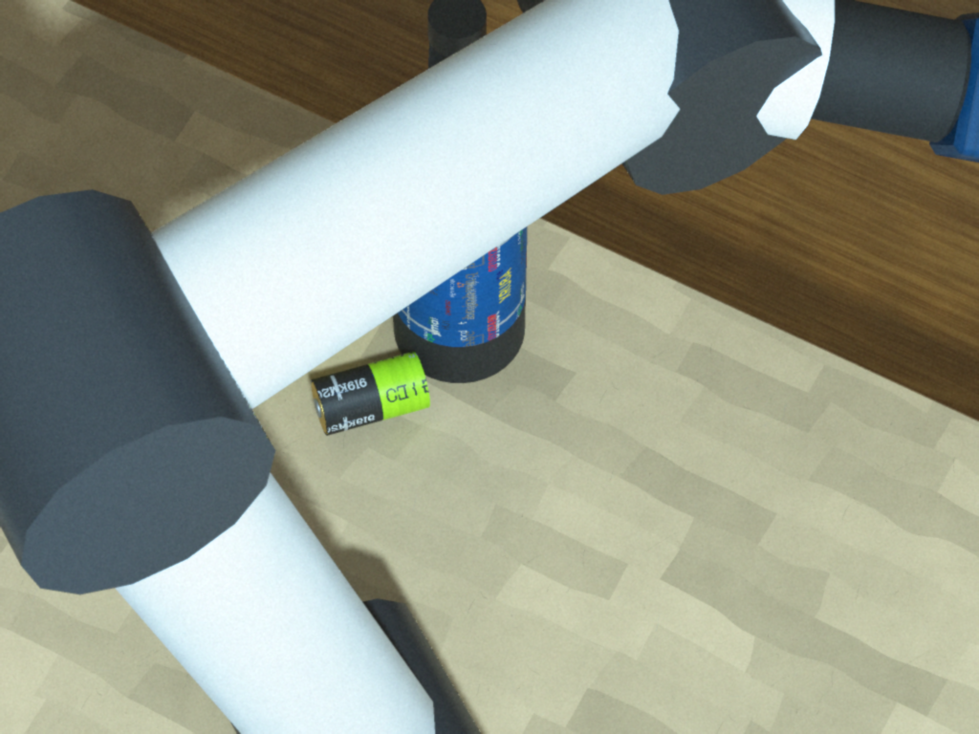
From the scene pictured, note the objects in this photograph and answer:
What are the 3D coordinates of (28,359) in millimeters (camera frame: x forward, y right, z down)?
(1447, -175, -3)

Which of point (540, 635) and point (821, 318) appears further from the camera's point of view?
point (821, 318)

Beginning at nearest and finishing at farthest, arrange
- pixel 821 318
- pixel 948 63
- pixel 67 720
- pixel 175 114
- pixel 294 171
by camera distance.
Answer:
pixel 294 171 → pixel 948 63 → pixel 67 720 → pixel 175 114 → pixel 821 318

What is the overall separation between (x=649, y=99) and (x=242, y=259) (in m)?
0.286

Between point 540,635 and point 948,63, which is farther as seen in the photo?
point 540,635

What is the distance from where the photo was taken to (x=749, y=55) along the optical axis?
1.759 m

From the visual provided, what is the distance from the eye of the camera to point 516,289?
2128mm

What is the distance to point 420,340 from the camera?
215.3 centimetres

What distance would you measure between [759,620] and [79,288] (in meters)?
0.732

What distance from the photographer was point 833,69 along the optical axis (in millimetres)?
1806

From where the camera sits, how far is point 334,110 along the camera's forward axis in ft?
9.400

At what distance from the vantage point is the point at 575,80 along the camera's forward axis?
1697 millimetres

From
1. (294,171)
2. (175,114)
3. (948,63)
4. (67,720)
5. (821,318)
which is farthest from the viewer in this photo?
(821,318)

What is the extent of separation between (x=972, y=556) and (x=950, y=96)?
1.276ft

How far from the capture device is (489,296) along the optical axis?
6.916 ft

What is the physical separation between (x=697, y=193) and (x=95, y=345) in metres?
1.293

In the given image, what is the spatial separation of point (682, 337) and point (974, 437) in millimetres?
177

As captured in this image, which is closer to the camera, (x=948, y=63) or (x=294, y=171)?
(x=294, y=171)

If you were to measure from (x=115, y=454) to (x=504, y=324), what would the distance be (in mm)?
737

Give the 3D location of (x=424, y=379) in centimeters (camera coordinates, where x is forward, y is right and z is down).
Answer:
(214.6, -3.6, 0.7)

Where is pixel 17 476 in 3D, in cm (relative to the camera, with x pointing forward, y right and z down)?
(144.1, -17.8, 4.1)

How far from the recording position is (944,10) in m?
2.387

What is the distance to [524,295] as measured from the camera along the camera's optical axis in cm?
215.4
